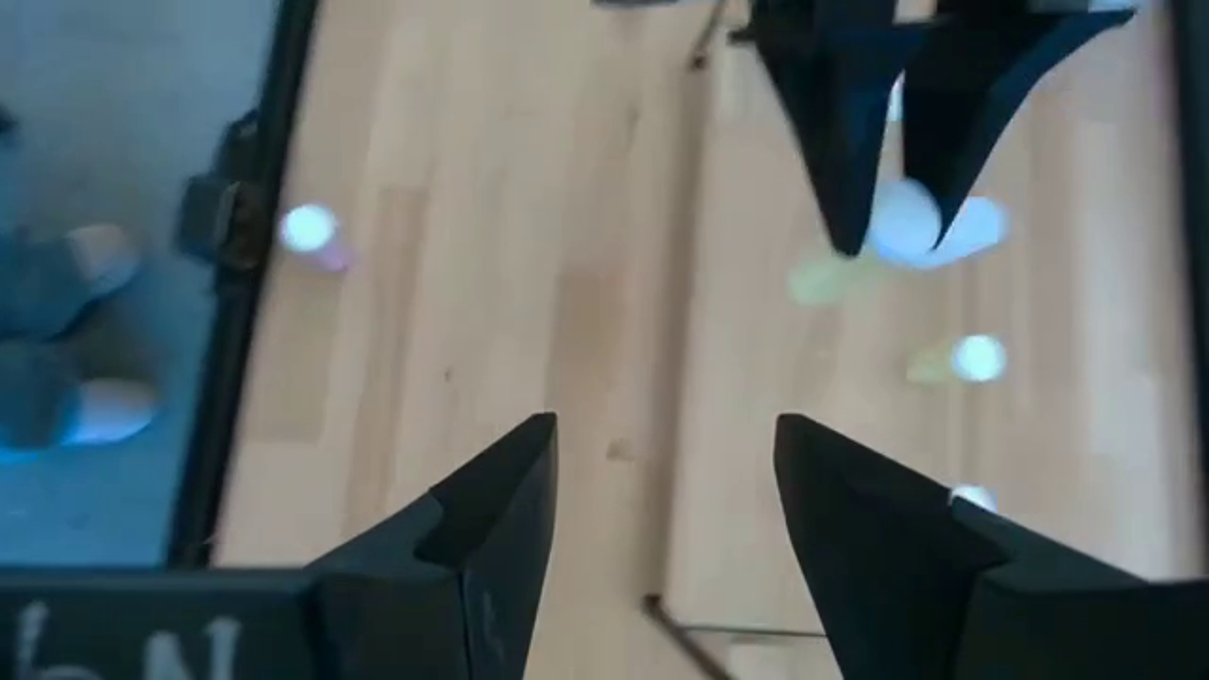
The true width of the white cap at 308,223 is 31 mm.
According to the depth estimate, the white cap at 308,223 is 351 mm from the camera.
